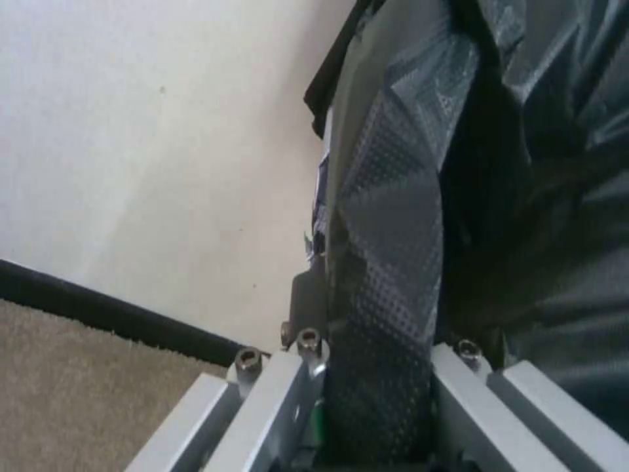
**Let me know the depth of the surface at [458, 379].
A: 241 millimetres
B: 85 millimetres
C: 143 millimetres**
B

**Which one is closer to the lens, the surface at [95, 328] or the trash bag at [392, 230], in this image?
A: the surface at [95, 328]
B: the trash bag at [392, 230]**
B

**Let me know the depth of the surface at [214, 96].
A: 343 millimetres
B: 154 millimetres
C: 230 millimetres**
A

**What depth would a depth sensor at the camera report for the surface at [388, 156]?
A: 55 millimetres
B: 101 millimetres**
B

**In this picture, how far from the camera is the surface at [27, 361]?
A: 735 millimetres
B: 419 millimetres**
B

**What depth does the camera see the surface at [379, 248] at?
A: 97 millimetres
B: 51 millimetres**
A

**Distance between the surface at [95, 328] and the trash bag at [392, 230] please
A: 300 millimetres
B: 976 millimetres
C: 541 millimetres
D: 1762 millimetres**
C

**Depth to the surface at [164, 341], please.
A: 803 millimetres
B: 530 millimetres**
B

